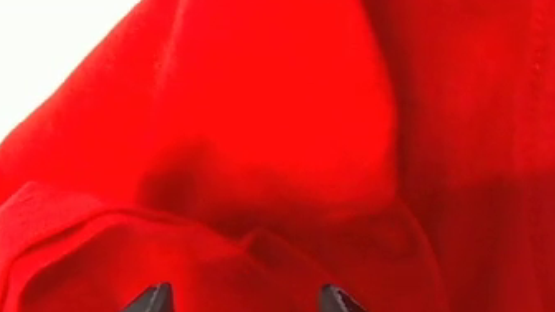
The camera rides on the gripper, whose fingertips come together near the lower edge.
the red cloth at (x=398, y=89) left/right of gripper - Right.
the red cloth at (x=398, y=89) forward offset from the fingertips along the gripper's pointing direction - 0.029 metres.
